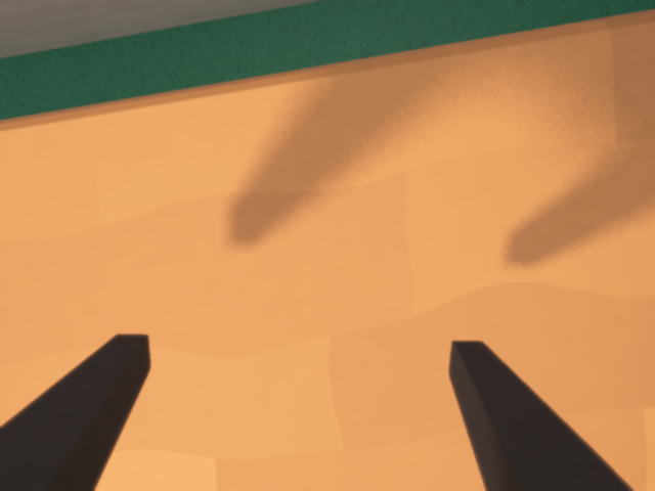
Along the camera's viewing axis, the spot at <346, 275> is 17.9 centimeters out.
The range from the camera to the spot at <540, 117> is 16.1 centimeters.
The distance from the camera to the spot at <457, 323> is 18.2 centimeters.
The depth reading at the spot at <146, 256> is 18.0 centimeters.
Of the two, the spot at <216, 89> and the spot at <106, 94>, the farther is the spot at <106, 94>.
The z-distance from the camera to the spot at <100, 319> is 18.8 centimeters.
